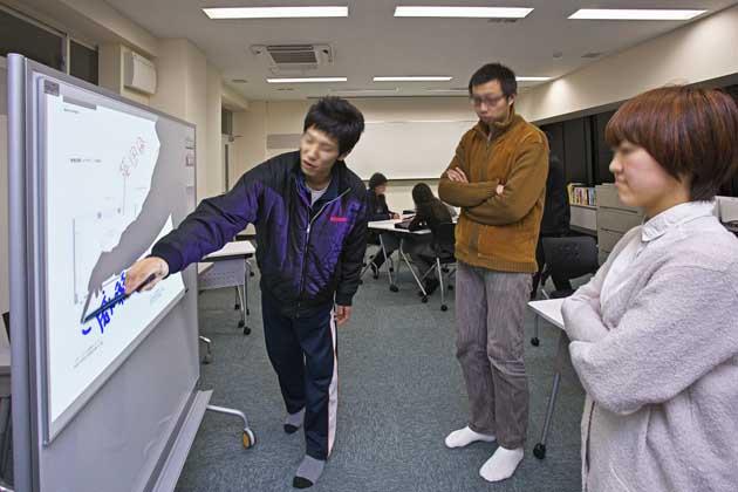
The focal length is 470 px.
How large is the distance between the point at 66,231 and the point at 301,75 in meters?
6.33

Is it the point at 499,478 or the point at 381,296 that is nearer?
the point at 499,478

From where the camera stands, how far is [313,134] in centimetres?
167

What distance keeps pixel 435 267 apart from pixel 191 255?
4.09 m

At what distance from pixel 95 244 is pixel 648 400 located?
3.94ft

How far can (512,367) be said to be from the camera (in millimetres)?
1896

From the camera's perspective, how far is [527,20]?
15.0 ft

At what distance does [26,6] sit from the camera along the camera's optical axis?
130 inches

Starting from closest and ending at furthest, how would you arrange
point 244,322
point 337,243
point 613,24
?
point 337,243, point 244,322, point 613,24

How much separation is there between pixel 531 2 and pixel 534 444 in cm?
364

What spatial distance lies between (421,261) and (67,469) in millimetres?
4351

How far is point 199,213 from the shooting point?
1490mm

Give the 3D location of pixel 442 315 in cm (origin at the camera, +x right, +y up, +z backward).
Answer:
(69, -66, -444)

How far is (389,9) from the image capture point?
4180 millimetres

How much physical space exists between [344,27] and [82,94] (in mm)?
4002

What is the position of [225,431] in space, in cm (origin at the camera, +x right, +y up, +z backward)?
(-74, -95, -242)

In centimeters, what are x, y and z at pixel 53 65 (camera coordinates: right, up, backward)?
(-253, 145, -379)

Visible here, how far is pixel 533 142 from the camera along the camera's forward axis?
179cm

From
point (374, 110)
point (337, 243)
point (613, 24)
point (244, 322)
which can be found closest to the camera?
point (337, 243)

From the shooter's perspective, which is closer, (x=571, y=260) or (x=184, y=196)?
(x=184, y=196)

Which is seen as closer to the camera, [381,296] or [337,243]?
[337,243]

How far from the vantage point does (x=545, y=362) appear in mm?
3234

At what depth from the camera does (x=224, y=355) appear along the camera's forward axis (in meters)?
3.46
